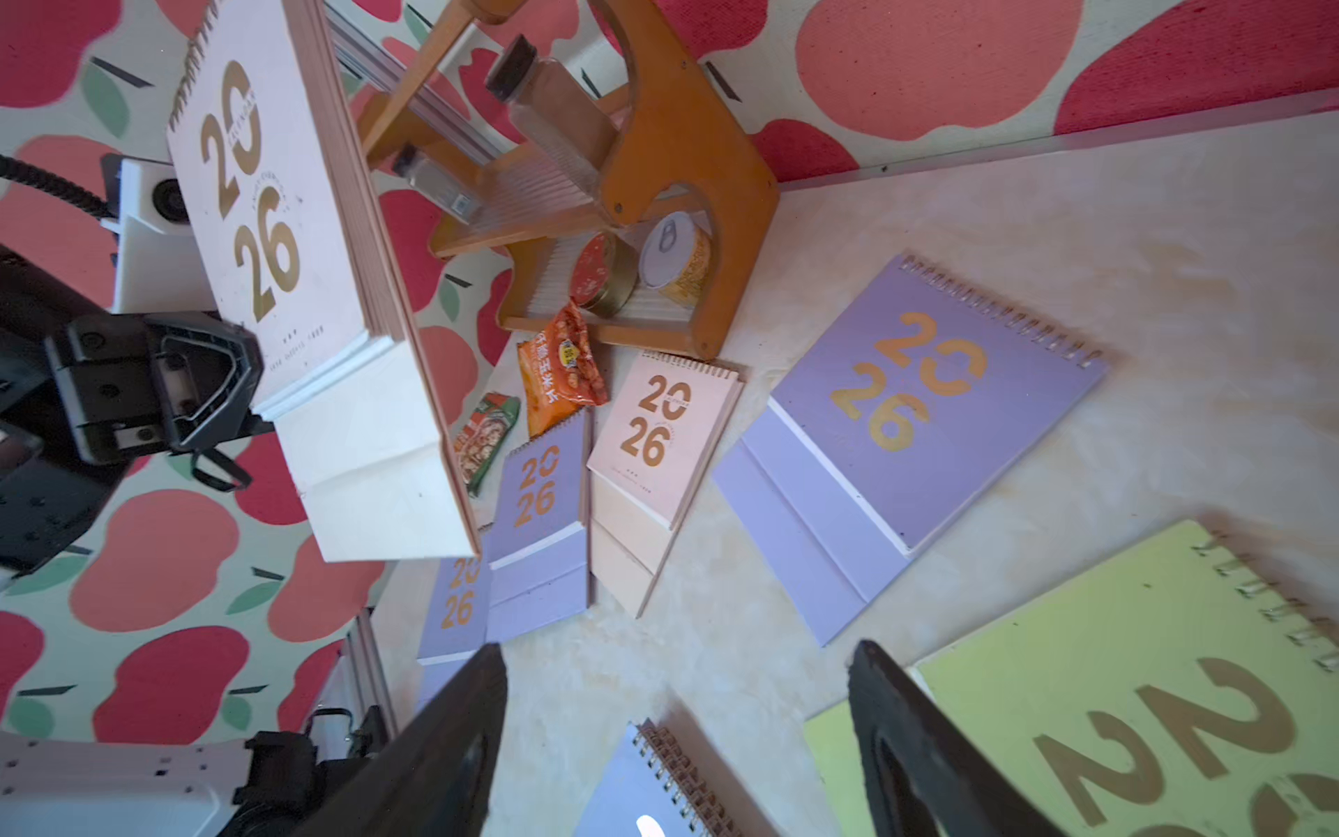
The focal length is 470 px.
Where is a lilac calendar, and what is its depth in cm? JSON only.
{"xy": [932, 385], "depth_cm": 29.8}
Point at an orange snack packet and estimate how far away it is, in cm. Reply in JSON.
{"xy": [560, 373], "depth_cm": 55.6}
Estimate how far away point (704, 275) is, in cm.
44.7
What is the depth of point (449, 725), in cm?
7.6
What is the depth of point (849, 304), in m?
0.376
